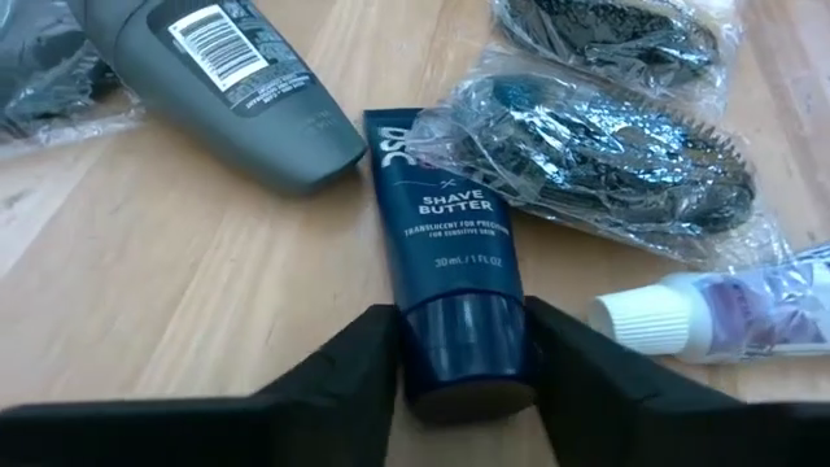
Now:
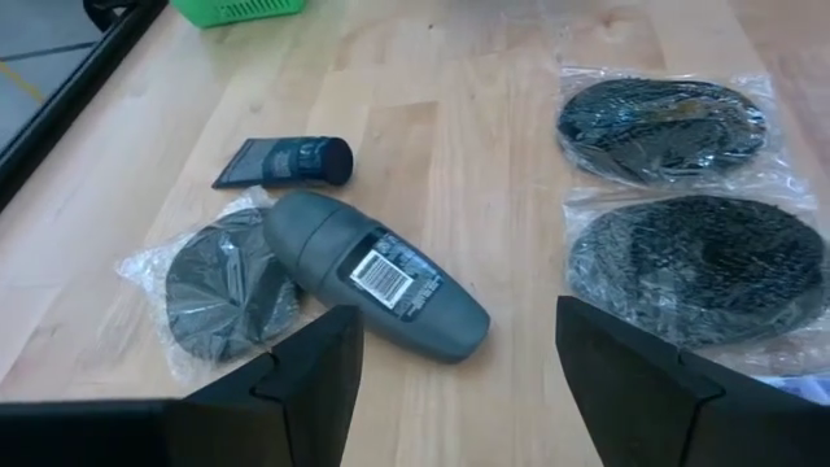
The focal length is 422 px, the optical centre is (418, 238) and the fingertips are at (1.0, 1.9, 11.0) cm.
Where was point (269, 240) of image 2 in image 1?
out of view
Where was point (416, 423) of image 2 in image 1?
[224, 269]
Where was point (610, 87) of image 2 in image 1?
out of view
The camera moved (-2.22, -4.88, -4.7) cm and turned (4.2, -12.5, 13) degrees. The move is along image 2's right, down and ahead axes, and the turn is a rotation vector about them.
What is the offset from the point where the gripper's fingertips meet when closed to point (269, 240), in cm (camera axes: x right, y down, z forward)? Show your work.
In image 1: out of view, so can't triangulate
Depth ≈ 19.9 cm
Right of the camera = (x - centre x) * depth / focal length = (269 - 418) * 19.9 / 422 = -7.0 cm
Down from the camera = (y - centre y) * depth / focal length = (240 - 238) * 19.9 / 422 = 0.1 cm
Offset = (right, down, depth) - fingertips = (-7.0, 0.1, 19.9) - (1.0, 1.9, 11.0) = (-8.0, -1.8, 8.9) cm
Between the fingers? no
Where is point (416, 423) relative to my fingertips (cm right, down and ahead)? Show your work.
In image 1: (224, 269)
Lens distortion: small
With the camera's turn undone = (224, 269) rotated by (-4.2, 12.5, -13) degrees = (339, 327)
Parallax in y = 327 - 423 = -96 px
Pixels from centre = 327 - 238 = 89 px
Depth = (focal length * move down - pixels from centre * move ahead) / parallax = (422 * (-4.88) - 89 * (-4.7)) / (-96) = (-2059.36 - (-418.3)) / (-96) = -1641.06 / (-96) = 17.1 cm
Right of the camera = (x - centre x) * depth / focal length = (416 - 418) * 17.1 / 422 = -0.1 cm
Down from the camera = (y - centre y) * depth / focal length = (423 - 238) * 17.1 / 422 = 7.5 cm
Offset = (right, down, depth) - fingertips = (-0.1, 7.5, 17.1) - (1.0, 1.9, 11.0) = (-1.1, 5.6, 6.1) cm
Between the fingers? no
